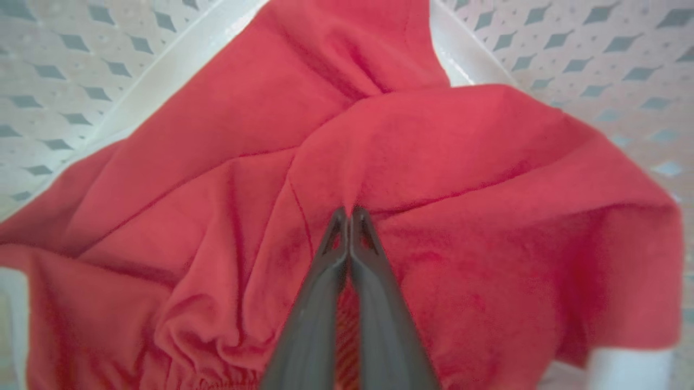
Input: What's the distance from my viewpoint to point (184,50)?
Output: 12.3 centimeters
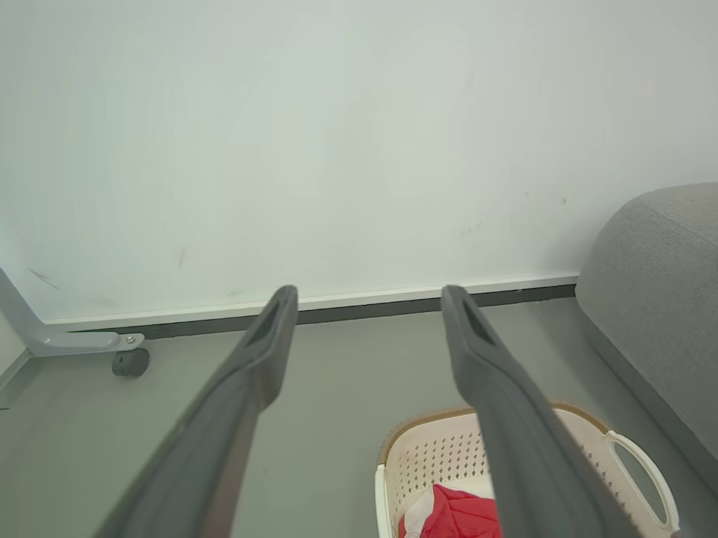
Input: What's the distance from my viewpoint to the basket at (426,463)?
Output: 48.9 centimeters
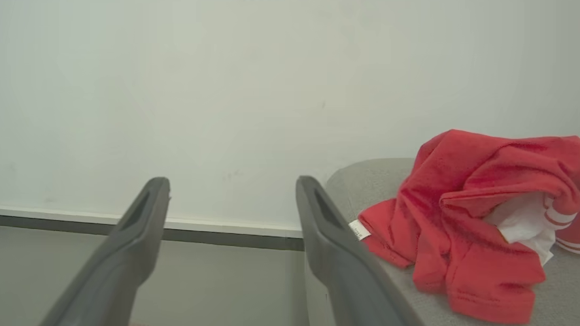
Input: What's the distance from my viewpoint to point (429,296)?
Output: 30.0 centimeters
